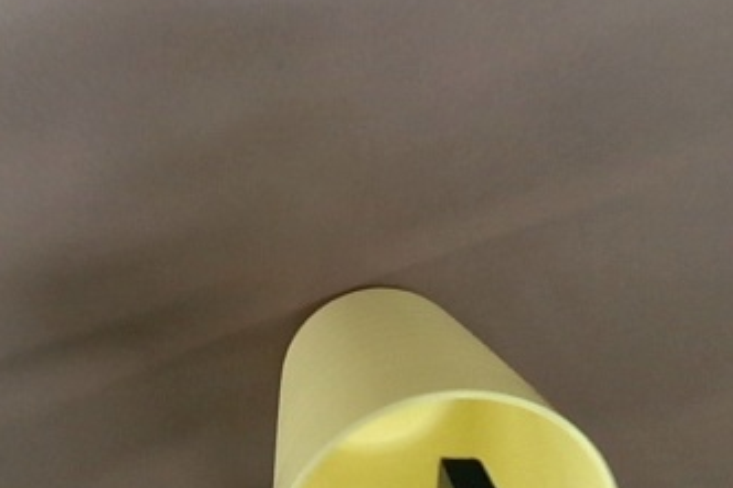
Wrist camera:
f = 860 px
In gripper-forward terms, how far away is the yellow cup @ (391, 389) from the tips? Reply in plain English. The yellow cup @ (391, 389) lies ahead of the gripper tips, along the gripper axis, by 2.0 centimeters.
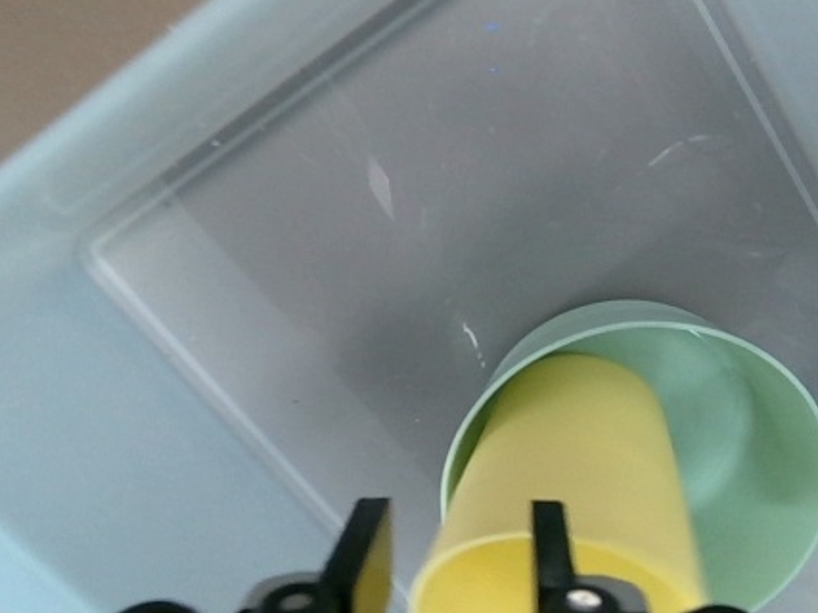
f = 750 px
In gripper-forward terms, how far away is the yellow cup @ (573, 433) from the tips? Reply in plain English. The yellow cup @ (573, 433) lies ahead of the gripper tips, along the gripper axis, by 3.8 centimeters.
